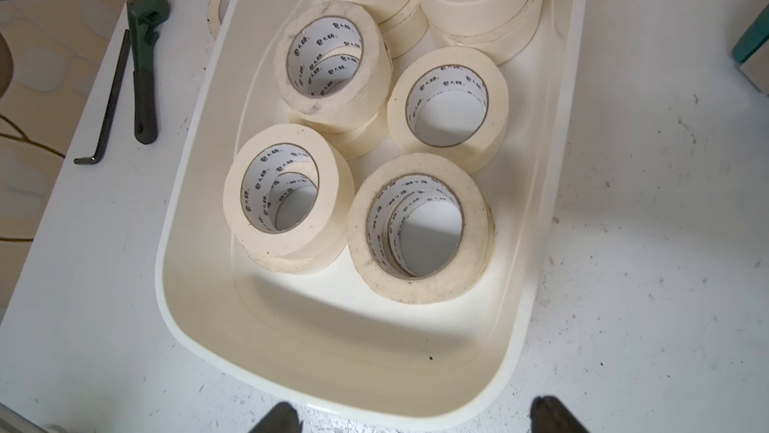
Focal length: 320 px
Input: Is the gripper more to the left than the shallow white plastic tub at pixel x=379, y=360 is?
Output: No.
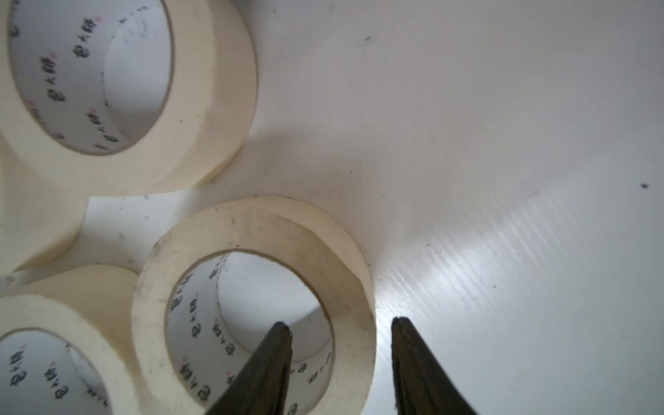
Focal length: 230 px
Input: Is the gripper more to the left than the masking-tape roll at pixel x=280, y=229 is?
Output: No.
